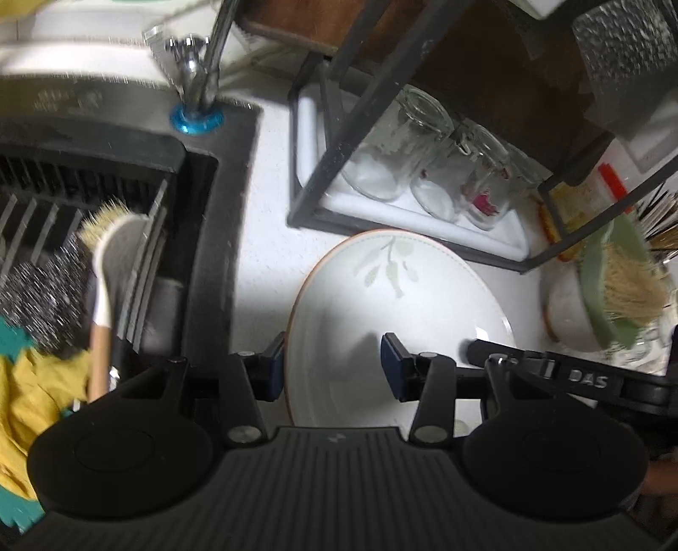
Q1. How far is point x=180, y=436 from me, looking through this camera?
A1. 0.054 m

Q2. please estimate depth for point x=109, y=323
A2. 0.172 m

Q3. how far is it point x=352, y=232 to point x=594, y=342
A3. 0.283 m

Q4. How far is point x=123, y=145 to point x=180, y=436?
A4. 0.209 m

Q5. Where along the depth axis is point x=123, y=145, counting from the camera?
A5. 0.176 m

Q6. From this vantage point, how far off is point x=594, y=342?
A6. 0.249 m

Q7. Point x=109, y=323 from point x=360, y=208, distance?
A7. 0.193 m

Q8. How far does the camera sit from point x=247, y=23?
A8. 0.161 m

